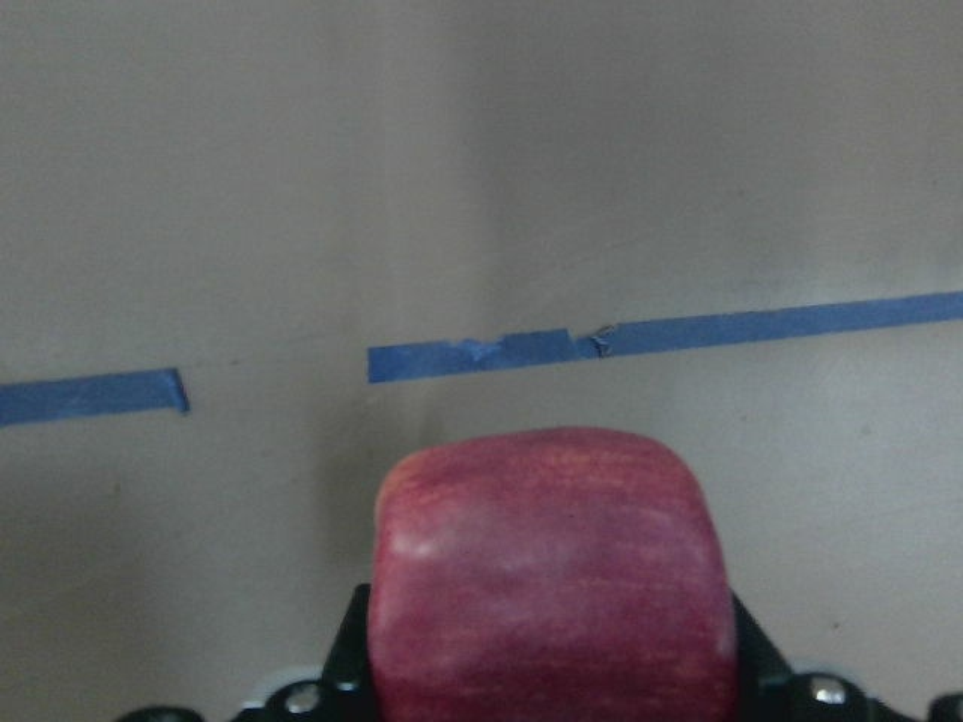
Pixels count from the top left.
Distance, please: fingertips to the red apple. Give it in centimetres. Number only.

3

